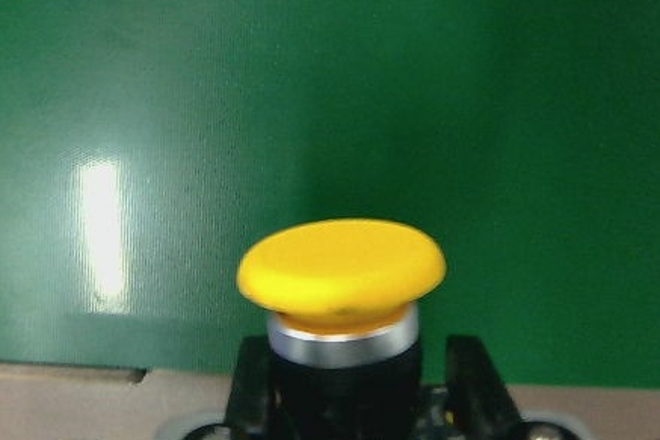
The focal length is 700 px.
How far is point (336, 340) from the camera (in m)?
0.139
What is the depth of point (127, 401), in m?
0.298
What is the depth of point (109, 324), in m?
0.226
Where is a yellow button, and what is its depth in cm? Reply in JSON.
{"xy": [345, 274], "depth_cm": 14.4}
